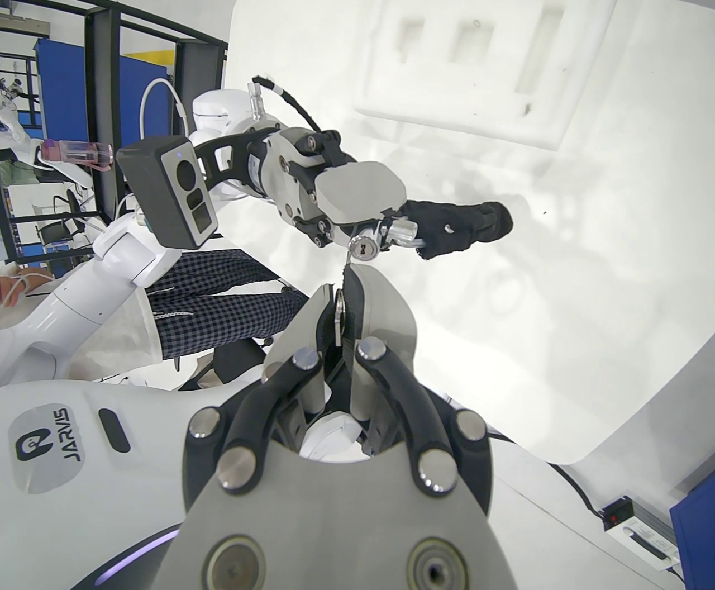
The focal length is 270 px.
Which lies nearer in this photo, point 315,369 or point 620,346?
point 315,369

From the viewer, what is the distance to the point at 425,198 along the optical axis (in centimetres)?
43.3

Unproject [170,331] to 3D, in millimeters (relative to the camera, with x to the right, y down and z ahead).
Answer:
(-552, 157, 828)

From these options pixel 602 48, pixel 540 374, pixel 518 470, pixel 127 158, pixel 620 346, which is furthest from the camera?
pixel 518 470

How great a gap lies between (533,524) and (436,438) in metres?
1.65

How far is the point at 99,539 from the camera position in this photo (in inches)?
8.47

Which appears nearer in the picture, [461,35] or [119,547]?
[119,547]

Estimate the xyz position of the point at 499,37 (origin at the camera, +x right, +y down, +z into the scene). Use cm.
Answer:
(18.8, -29.7, 30.1)

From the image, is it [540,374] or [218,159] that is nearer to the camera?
[218,159]

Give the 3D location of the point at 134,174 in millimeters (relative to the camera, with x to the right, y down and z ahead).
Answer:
(-129, -65, 159)

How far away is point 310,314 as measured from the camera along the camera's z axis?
4.18 inches

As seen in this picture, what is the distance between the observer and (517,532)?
3.629 feet

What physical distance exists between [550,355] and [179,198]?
480 millimetres

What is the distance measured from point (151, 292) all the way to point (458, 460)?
102.8cm

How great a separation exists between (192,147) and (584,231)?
43.1 cm

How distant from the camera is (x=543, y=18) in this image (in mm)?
270

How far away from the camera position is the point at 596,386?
34.2 centimetres

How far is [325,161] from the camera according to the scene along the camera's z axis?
18.6 centimetres

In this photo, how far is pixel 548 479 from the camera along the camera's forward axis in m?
0.99

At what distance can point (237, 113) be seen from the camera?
0.893 feet

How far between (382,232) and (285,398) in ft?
0.39

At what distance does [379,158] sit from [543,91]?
9.77 inches

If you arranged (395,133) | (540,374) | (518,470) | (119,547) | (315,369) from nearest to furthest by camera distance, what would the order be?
(315,369) < (119,547) < (540,374) < (395,133) < (518,470)
